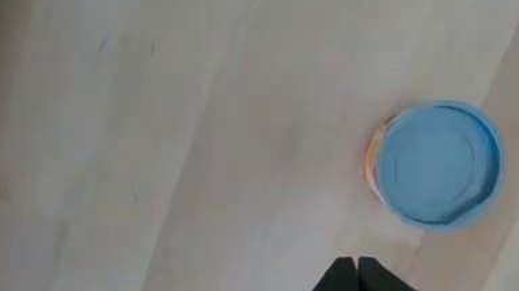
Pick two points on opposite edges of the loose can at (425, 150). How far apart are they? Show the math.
Physical size ≈ 6.5 cm
Edges: (392, 117), (485, 210)
Apparent size = √((485 - 392)² + (210 - 117)²) = 132 px
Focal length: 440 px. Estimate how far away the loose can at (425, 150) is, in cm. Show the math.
Distance from the camera = focal length · physical size / apparent size = 440 · 6.5 / 132 = 21.7 cm
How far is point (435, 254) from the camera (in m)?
0.258
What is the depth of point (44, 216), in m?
0.239
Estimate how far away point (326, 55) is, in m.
0.234
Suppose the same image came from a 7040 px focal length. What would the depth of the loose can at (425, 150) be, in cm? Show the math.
Distance from the camera = focal length · physical size / apparent size = 7040 · 6.5 / 132 = 346.7 cm
